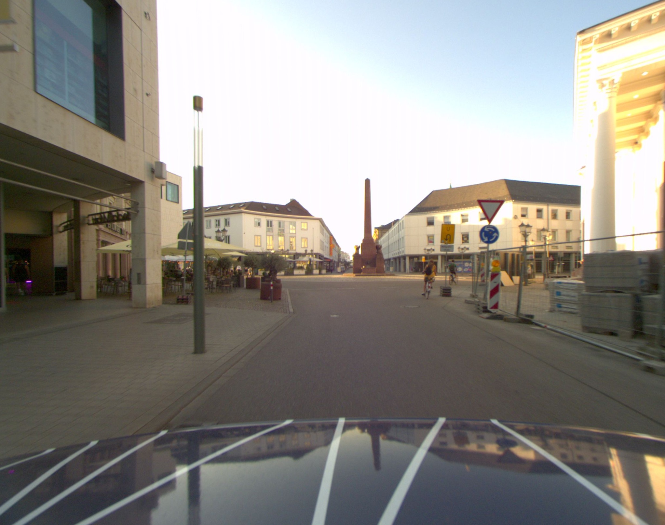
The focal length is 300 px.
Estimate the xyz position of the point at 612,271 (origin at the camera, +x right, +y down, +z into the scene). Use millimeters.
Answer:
(5662, 184, 5762)

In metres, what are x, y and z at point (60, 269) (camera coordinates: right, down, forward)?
(-13.65, 0.33, 15.44)

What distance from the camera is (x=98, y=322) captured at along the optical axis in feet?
27.3

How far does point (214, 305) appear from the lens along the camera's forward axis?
12072 millimetres

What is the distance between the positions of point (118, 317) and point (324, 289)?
1243 centimetres

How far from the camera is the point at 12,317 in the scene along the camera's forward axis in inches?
347

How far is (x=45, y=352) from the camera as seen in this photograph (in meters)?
5.62

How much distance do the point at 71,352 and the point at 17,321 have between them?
4617 millimetres

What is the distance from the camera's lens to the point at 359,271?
34.2 m

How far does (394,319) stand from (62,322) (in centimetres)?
910

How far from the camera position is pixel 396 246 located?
71.5 meters

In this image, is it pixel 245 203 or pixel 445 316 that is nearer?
pixel 445 316

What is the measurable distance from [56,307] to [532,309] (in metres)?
17.1

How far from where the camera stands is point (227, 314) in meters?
9.95

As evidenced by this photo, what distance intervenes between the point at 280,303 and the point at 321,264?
5148 cm

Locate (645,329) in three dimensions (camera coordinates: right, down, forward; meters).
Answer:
(5.86, 1.25, 5.29)

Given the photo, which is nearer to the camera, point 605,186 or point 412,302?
point 412,302

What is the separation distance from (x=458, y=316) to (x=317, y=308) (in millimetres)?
5119

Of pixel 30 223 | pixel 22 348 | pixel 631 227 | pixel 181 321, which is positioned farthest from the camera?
pixel 631 227

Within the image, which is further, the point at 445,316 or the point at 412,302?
the point at 412,302

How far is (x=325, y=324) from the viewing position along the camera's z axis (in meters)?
8.45

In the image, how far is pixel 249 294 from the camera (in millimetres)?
17310

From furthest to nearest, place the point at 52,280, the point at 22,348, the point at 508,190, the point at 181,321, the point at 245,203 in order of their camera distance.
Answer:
1. the point at 245,203
2. the point at 508,190
3. the point at 52,280
4. the point at 181,321
5. the point at 22,348
